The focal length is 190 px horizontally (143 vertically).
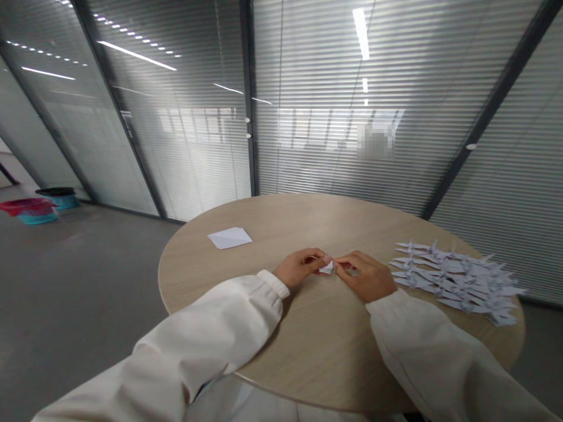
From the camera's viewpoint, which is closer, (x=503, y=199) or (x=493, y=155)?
(x=493, y=155)

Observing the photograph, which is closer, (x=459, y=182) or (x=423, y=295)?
(x=423, y=295)

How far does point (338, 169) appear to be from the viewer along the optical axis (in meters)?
1.128

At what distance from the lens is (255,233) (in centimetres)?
55.4

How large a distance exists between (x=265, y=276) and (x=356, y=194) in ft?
3.443

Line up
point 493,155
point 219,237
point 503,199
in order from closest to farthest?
point 219,237
point 493,155
point 503,199

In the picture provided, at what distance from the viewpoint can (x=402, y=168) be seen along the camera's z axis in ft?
3.468

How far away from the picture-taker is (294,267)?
12.30 inches

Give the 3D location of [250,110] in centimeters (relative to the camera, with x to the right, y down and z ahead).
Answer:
(-17.4, -75.8, 108.2)

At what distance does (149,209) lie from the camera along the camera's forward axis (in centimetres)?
210.1

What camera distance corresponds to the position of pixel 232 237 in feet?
1.713

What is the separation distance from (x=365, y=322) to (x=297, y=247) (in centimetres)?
25.3

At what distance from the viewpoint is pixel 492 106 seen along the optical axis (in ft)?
2.364

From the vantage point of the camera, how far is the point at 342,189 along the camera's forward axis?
1195 mm

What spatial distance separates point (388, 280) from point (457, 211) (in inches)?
42.46

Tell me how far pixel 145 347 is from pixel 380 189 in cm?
122.4

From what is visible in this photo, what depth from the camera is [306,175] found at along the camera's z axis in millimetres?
1210

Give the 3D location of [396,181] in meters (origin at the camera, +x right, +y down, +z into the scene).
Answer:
(0.684, -0.228, 1.080)

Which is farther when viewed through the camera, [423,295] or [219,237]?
[219,237]

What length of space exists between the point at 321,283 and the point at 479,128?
1106 mm

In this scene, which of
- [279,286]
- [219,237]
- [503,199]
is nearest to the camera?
[279,286]

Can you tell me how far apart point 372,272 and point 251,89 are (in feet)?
4.159

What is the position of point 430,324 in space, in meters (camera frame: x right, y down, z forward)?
(0.188, 0.191, 0.227)
